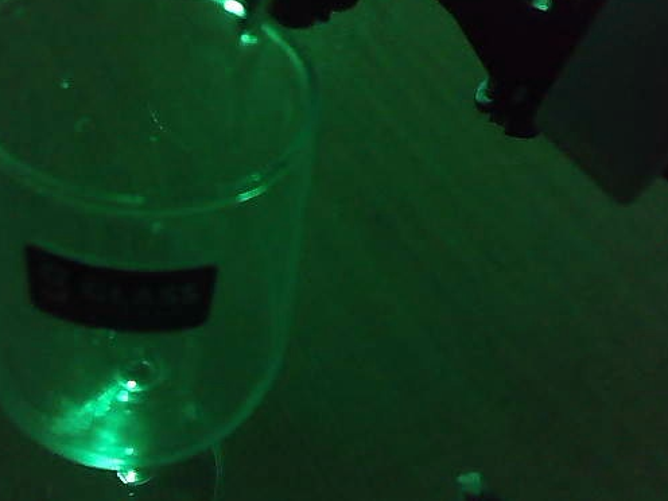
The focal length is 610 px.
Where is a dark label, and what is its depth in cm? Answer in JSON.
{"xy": [98, 296], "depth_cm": 9.3}
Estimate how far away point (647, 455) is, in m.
0.32
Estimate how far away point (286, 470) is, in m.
0.28
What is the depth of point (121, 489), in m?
0.27
